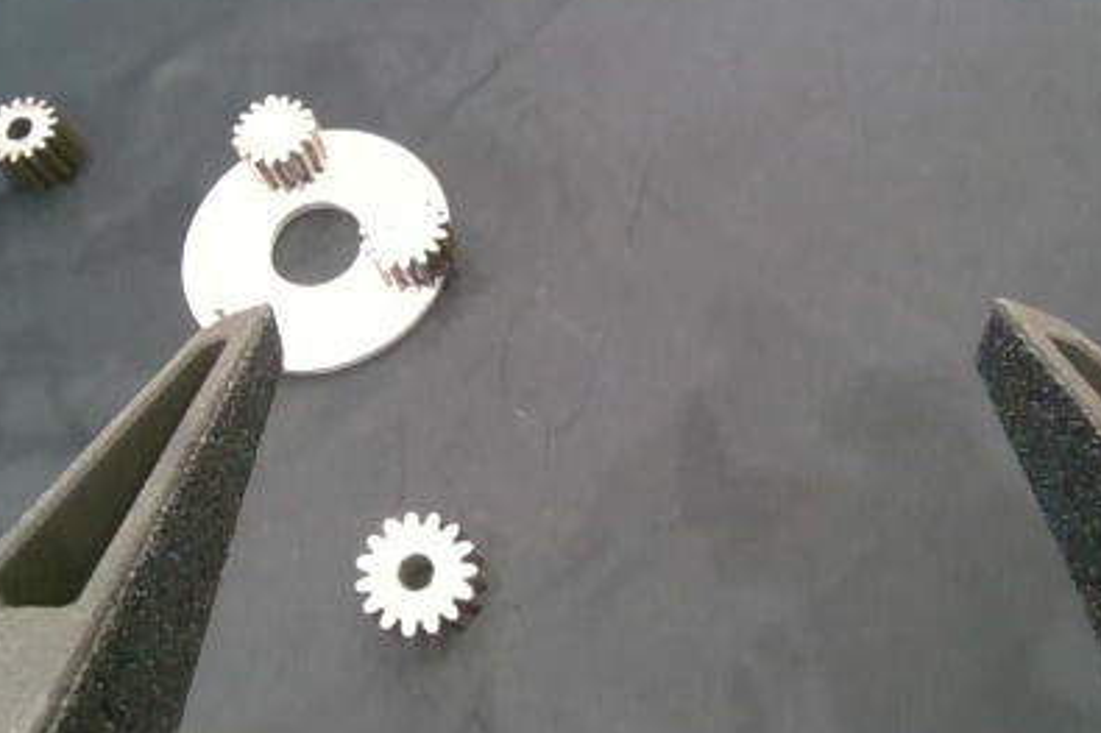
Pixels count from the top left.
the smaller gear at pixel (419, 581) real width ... 0.051 m
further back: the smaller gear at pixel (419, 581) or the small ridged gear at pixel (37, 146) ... the small ridged gear
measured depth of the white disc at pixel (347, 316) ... 0.444 m
